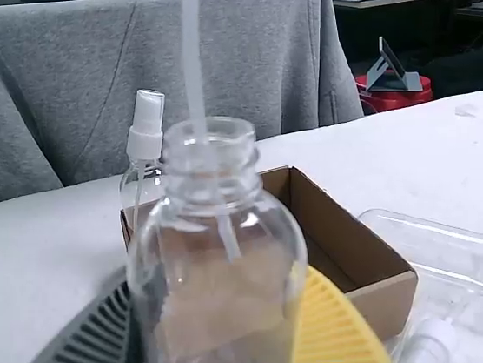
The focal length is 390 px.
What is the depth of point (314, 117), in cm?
56.2
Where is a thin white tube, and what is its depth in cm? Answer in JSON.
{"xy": [188, 51], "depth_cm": 44.5}
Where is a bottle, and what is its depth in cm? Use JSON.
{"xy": [215, 316], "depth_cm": 9.2}
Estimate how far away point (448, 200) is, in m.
0.365
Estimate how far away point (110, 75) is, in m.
0.439
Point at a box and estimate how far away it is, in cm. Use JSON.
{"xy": [367, 271], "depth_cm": 26.7}
